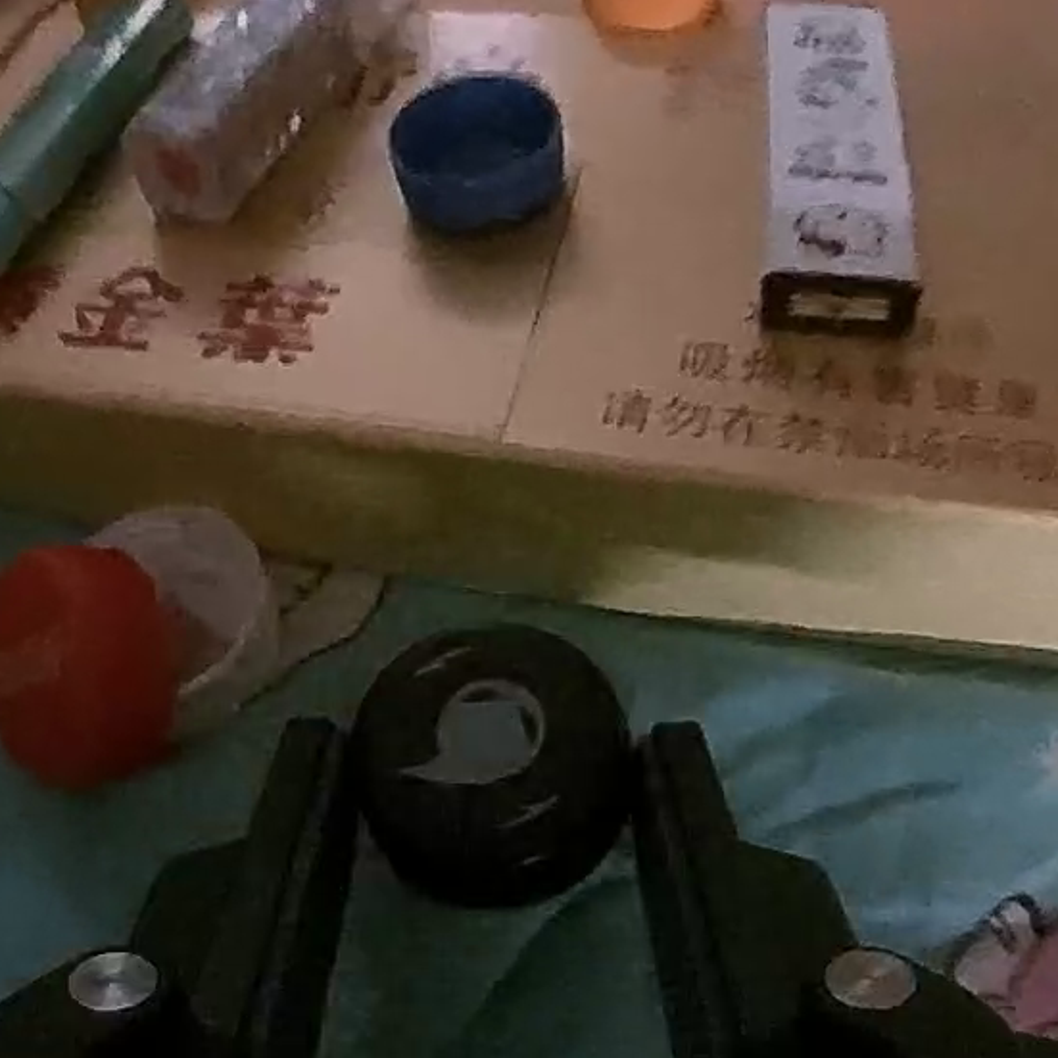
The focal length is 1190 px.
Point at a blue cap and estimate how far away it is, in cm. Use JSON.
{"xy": [477, 150], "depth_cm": 20.8}
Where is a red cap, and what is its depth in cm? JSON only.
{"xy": [70, 619], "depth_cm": 13.6}
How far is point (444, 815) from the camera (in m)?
0.115
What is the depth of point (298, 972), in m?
0.086
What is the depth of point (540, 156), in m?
0.193
